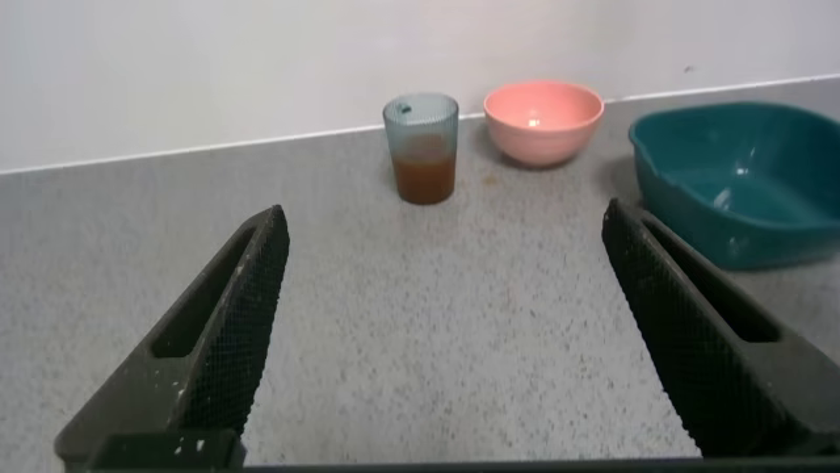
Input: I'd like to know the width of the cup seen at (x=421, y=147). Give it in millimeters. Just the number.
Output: 73
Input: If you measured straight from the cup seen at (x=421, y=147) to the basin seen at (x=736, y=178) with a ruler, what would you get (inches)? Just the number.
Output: 14.6
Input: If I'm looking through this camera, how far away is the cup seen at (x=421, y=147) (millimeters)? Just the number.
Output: 455
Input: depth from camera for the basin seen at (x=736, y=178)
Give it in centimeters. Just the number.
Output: 49.1
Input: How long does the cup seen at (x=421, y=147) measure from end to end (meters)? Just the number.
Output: 0.130
